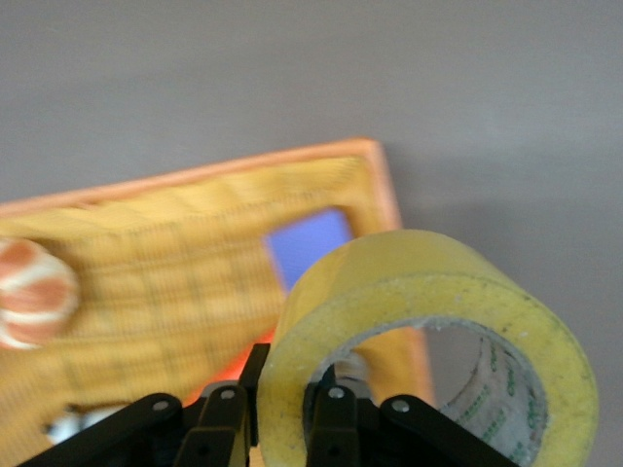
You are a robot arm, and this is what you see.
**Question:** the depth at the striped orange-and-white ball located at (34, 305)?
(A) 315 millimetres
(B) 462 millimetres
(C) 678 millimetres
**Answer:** A

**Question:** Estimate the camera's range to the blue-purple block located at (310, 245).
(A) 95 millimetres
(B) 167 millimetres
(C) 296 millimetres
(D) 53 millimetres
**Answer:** C

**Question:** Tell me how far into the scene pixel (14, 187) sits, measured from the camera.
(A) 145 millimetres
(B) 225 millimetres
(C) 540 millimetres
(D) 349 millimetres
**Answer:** D

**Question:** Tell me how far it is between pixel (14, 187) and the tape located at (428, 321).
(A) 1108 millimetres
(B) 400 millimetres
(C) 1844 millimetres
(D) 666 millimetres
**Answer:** B

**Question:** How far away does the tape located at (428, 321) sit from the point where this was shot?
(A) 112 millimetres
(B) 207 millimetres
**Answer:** A

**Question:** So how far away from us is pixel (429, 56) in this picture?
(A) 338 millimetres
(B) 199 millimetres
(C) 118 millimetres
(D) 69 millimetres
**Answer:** A

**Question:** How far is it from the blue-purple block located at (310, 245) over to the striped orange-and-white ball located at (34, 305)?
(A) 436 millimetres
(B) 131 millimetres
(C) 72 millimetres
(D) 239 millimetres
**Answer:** D

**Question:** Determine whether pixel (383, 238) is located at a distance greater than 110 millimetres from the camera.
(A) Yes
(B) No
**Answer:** A

